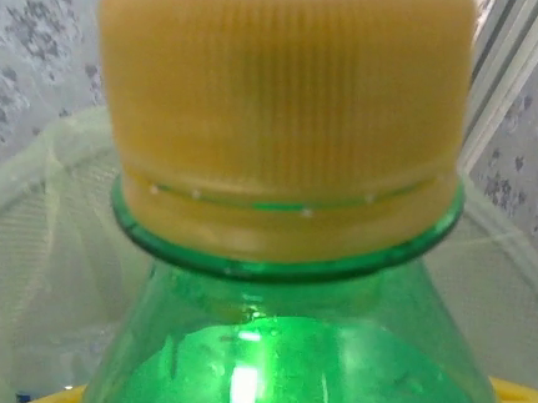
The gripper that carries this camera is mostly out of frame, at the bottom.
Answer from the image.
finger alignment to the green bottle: 0 cm left, 3 cm up
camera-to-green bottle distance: 6 cm
